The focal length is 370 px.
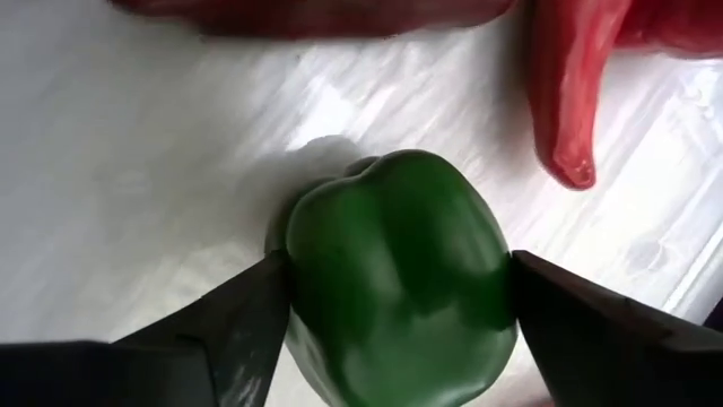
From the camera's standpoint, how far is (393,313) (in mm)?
91

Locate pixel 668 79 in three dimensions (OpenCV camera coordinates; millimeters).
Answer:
(169, -71, 202)

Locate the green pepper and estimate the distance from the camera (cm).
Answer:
(394, 271), 9.4 cm

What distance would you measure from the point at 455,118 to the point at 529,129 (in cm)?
4.3

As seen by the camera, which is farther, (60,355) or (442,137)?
(442,137)

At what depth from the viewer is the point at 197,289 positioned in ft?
0.47

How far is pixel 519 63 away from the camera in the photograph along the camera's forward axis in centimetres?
16.6

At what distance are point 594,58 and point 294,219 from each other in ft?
0.43

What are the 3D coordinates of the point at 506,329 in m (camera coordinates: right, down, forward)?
(0.038, 0.032, 0.097)

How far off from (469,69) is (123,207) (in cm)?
14.5

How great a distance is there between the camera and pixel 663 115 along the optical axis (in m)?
0.21

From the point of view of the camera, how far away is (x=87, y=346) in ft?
0.12

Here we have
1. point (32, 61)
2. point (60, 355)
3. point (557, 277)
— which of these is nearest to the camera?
point (60, 355)

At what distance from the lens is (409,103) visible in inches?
5.99

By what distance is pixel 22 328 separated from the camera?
0.407 ft

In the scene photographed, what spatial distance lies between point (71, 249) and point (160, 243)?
0.089 ft

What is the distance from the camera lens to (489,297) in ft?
0.31
